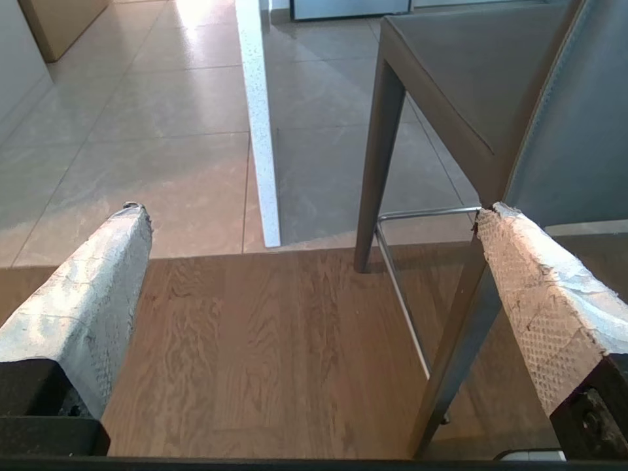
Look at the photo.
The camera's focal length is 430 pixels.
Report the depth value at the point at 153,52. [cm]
200.0
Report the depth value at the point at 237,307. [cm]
93.6
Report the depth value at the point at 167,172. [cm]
129.9
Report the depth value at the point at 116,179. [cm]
127.6
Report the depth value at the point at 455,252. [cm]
105.9
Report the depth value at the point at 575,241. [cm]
108.7
